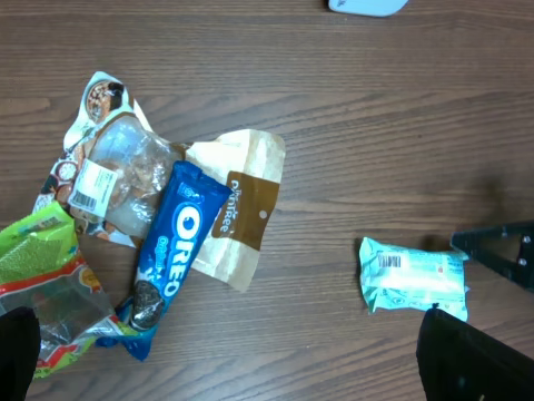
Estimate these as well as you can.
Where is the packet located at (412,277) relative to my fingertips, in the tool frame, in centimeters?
right 20.2, down 17.1, forward 24.0
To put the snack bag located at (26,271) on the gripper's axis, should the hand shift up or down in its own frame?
down
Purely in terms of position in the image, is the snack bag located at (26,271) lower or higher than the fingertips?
Higher
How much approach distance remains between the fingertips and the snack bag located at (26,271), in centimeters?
18.0
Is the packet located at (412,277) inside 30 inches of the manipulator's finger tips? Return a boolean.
True
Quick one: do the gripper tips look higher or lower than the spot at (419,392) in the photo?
Higher
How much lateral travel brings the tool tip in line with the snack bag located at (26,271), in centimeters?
left 17.0
